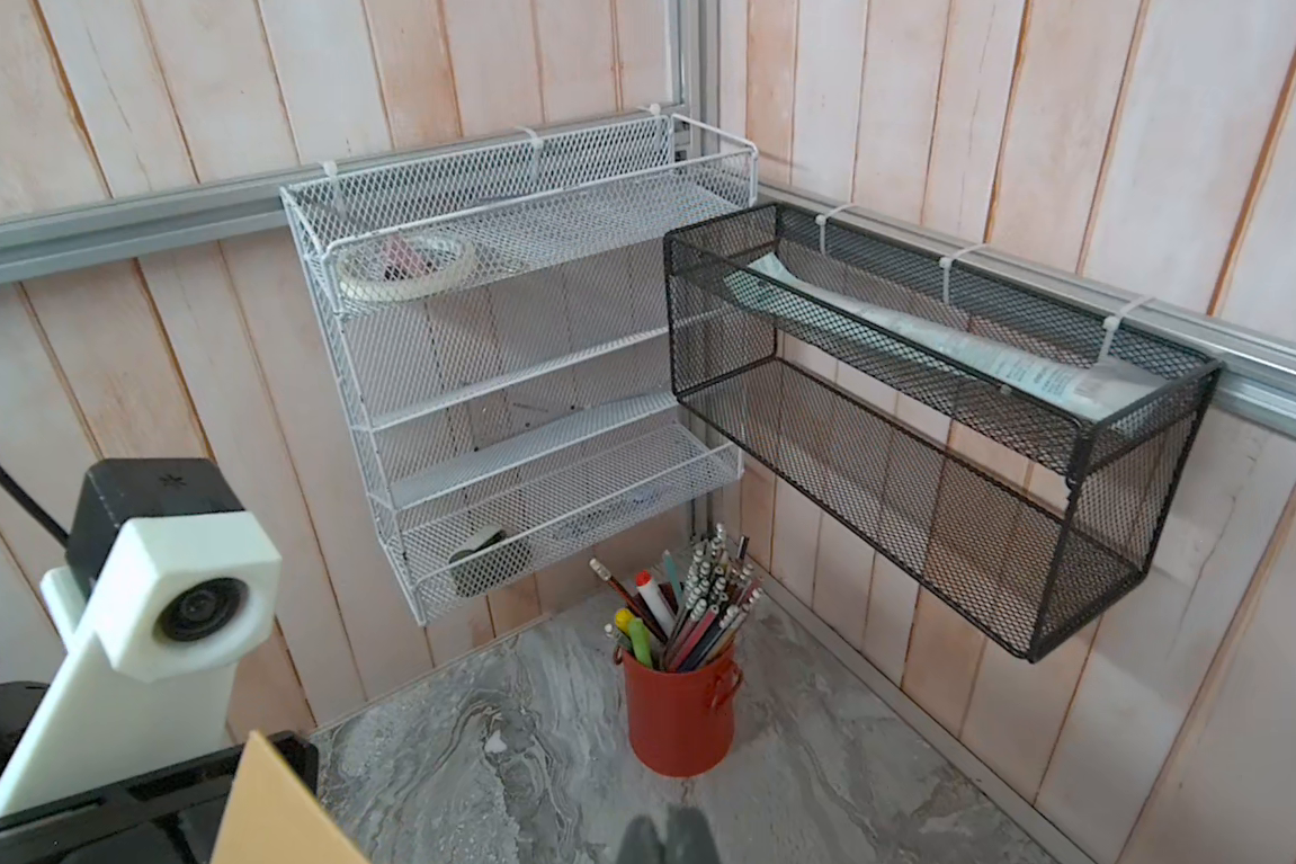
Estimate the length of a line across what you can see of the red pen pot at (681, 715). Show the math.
Actual size ~ 8.6 cm
Edge pixels: (627, 716), (733, 708)
Size in pixels = sqrt((733 - 627)**2 + (716 - 708)**2) = 106 px
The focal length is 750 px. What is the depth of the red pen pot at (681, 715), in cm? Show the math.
Depth = focal length * actual size / size in pixels = 750 * 8.6 / 106 = 60.8 cm
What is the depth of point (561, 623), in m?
0.783
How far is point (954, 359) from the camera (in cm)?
37.9
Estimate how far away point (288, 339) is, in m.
0.593
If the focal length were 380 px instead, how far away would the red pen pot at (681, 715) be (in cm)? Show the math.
Depth = focal length * actual size / size in pixels = 380 * 8.6 / 106 = 30.8 cm
